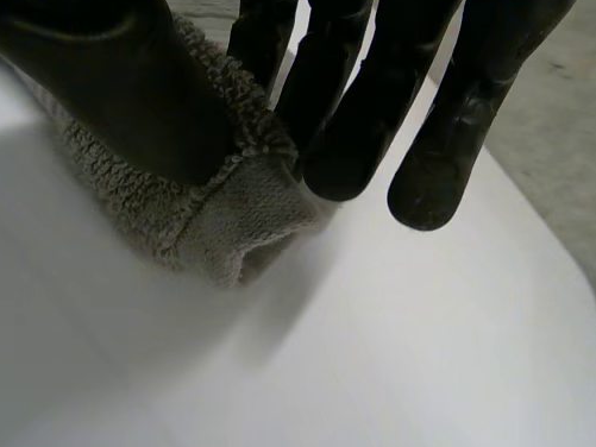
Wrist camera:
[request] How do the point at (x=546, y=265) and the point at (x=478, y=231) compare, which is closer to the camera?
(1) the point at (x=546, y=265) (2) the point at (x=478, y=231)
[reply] 2
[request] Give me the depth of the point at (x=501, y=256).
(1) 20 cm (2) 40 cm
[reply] 2
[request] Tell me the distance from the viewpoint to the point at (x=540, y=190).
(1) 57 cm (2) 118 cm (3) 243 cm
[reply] 1
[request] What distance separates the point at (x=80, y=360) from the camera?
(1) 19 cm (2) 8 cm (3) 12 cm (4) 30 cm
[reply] 3
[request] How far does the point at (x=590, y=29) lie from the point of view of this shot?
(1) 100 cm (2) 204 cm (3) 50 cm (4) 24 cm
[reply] 3
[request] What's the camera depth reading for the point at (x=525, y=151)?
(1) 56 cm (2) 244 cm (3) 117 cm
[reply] 1
